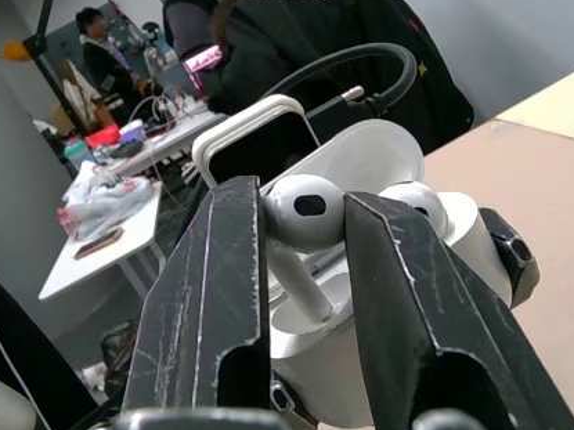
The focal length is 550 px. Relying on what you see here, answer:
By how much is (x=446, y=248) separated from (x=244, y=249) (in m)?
0.03

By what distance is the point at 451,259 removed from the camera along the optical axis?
0.07 meters

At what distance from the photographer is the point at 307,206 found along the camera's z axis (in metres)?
0.10

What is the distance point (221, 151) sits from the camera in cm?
20.0

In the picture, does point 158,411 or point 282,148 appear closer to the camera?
point 158,411

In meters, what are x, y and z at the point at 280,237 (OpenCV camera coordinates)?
(-0.001, 0.004, 0.104)

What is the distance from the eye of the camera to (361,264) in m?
0.09

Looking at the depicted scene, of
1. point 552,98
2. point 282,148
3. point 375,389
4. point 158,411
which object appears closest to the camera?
point 158,411

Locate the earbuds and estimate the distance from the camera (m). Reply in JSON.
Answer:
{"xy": [303, 213], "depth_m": 0.099}

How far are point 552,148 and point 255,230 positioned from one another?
23.34 inches

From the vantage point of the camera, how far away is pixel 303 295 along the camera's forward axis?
0.13 metres

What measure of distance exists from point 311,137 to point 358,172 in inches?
0.96

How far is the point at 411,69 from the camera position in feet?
0.80

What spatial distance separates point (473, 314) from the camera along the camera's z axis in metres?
0.07

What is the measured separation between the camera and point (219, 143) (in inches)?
7.76

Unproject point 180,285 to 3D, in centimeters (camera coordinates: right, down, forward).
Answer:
(-1.3, 0.8, 6.7)

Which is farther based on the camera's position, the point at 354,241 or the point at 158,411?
the point at 354,241
